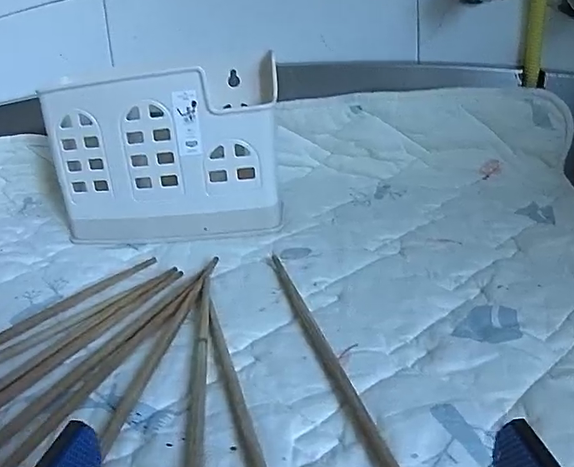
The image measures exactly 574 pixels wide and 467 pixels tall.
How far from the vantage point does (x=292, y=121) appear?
51.4 centimetres

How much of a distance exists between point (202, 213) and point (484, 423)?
27.4 cm

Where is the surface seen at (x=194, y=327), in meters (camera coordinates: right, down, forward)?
(-0.058, 0.058, 0.313)

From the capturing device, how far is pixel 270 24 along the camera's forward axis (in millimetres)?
505

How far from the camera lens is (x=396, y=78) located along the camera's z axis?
49.8cm

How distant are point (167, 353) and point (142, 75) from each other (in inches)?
8.05

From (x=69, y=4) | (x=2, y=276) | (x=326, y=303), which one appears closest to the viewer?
(x=326, y=303)

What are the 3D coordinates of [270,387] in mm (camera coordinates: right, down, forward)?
(-9, 81, 263)

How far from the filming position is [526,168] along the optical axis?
50.1cm

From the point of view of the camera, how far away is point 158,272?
375 millimetres

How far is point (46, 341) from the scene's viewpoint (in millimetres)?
310

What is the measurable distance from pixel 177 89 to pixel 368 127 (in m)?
0.215

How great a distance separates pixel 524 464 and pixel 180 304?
0.273 m

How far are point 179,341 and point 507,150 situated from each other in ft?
1.284

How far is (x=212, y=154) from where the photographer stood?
0.393m

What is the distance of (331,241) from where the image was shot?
40.1 cm

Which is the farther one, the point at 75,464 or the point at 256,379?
the point at 256,379

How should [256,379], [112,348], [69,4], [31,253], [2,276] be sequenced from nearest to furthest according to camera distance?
[256,379] < [112,348] < [2,276] < [31,253] < [69,4]

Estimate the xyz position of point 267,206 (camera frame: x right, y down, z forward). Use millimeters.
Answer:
(-16, -22, 417)

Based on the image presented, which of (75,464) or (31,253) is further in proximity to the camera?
(31,253)

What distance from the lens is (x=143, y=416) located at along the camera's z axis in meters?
0.248

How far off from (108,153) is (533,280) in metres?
0.335

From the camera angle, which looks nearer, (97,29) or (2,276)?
(2,276)
